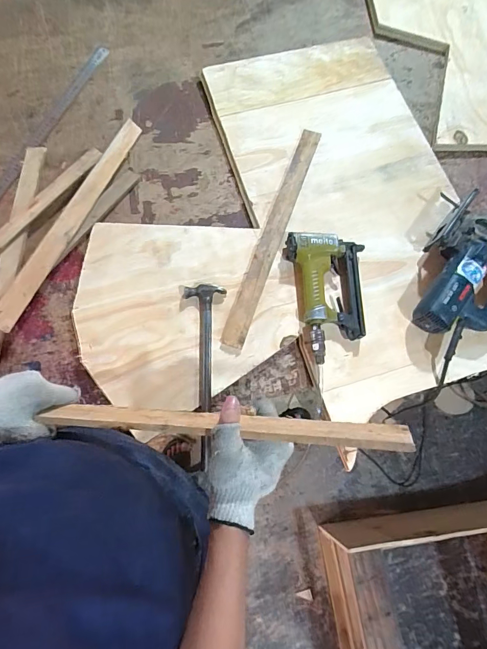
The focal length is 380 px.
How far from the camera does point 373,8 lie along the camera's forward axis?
0.87 metres

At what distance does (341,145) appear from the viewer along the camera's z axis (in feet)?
2.57

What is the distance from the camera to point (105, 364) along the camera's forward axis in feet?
2.11

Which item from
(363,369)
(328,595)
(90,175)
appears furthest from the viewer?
(328,595)

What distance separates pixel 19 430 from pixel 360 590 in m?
0.89

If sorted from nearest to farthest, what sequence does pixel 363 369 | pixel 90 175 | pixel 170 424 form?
pixel 170 424 < pixel 363 369 < pixel 90 175

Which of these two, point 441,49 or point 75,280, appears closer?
point 75,280

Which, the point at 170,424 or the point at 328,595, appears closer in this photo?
the point at 170,424

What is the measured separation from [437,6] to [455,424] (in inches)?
48.97

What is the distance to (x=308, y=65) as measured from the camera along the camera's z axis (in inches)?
32.57

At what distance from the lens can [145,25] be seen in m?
0.91

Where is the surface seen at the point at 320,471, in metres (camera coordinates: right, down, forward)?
(0.270, 0.512, 1.319)

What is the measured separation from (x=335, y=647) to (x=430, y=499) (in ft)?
1.76

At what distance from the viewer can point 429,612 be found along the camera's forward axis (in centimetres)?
118.4

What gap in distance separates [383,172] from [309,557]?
1168mm

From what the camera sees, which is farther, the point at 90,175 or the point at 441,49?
the point at 441,49

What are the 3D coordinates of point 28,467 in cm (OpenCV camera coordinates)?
(-20.5, 13.6, 36.2)

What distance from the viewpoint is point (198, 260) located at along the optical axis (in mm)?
710

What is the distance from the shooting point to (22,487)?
33.1cm

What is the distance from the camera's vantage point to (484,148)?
0.78 metres

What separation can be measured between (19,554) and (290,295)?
0.54 metres

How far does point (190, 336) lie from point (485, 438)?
4.076 feet

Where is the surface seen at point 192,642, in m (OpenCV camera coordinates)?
(-0.045, 0.279, 0.334)
